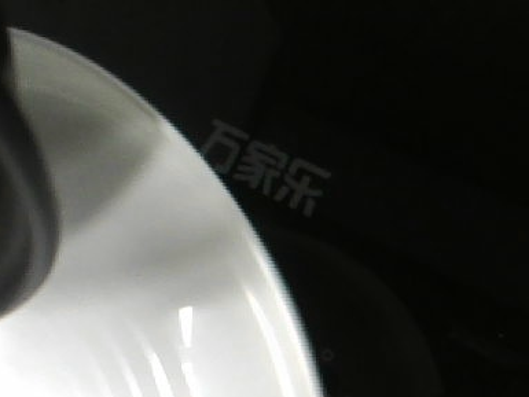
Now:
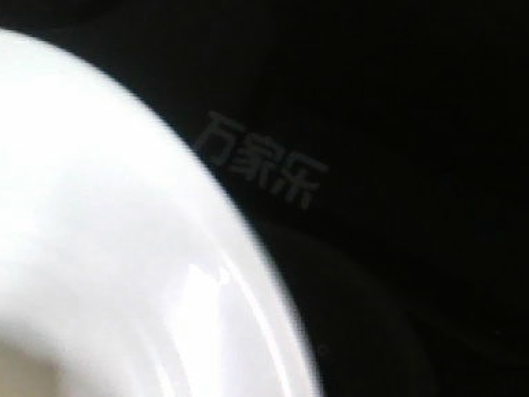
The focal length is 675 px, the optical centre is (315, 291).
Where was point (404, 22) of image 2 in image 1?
[405, 28]
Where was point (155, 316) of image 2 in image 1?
[161, 325]
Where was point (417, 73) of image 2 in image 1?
[418, 79]
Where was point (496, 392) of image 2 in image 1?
[500, 396]
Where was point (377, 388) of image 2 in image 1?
[381, 392]
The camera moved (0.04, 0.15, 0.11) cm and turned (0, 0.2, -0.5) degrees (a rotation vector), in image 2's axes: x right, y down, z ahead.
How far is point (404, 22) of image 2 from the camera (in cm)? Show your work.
Same point in image 1: (405, 28)
Lens distortion: small
With the camera's turn undone = (405, 28) rotated by (0, -0.2, 0.5) degrees = (405, 29)
Parallax in y = 29 - 22 = 7 px, too small to triangulate
Estimated depth ~ 19.8 cm
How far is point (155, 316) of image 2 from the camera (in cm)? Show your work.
Same point in image 1: (161, 325)
Lens distortion: small
With the camera's turn undone = (161, 325) rotated by (0, -0.2, 0.5) degrees = (158, 324)
Parallax in y = 324 - 316 = 8 px, too small to triangulate
Estimated depth ~ 13.9 cm
